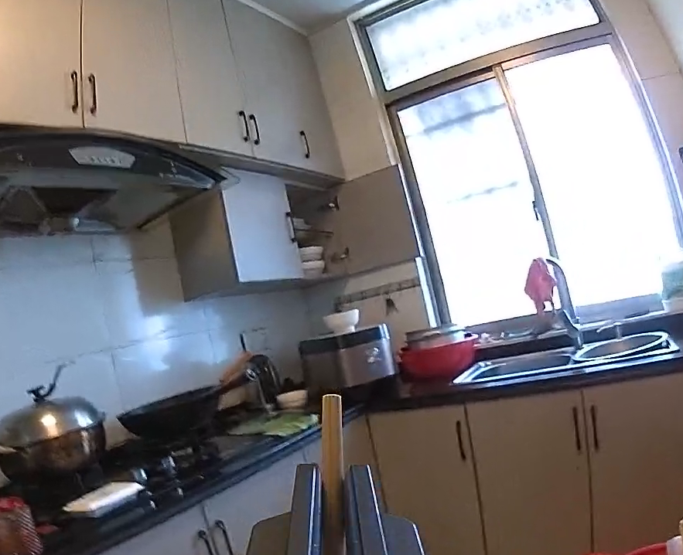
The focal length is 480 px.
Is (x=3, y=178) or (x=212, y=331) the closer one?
(x=3, y=178)

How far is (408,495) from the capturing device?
59.15 inches

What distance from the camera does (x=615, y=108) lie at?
5.478 feet

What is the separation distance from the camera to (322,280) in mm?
2274

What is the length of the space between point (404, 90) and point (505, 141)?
0.544 metres

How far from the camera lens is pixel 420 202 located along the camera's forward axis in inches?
84.70

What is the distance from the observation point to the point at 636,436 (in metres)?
1.111

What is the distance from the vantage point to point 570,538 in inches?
47.34

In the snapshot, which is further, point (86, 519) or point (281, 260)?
point (281, 260)

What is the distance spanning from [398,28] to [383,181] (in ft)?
2.877

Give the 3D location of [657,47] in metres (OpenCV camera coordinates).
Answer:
(1.280, -1.006, 1.464)

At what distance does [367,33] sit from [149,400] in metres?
2.045

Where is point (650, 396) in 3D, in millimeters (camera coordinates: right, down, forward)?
(868, 293, 1095)

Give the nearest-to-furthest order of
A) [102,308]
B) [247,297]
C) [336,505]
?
1. [336,505]
2. [102,308]
3. [247,297]

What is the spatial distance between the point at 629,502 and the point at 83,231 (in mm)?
1925

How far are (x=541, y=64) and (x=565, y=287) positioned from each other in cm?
102.1

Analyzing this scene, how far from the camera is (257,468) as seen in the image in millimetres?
1097

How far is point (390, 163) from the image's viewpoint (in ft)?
6.930

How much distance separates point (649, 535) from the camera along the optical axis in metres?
1.064

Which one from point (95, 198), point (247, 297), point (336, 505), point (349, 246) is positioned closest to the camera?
point (336, 505)

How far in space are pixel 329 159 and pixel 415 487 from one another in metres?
1.435

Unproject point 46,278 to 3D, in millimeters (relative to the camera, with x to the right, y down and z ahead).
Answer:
(-907, -29, 1267)

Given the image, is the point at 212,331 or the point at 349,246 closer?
the point at 212,331
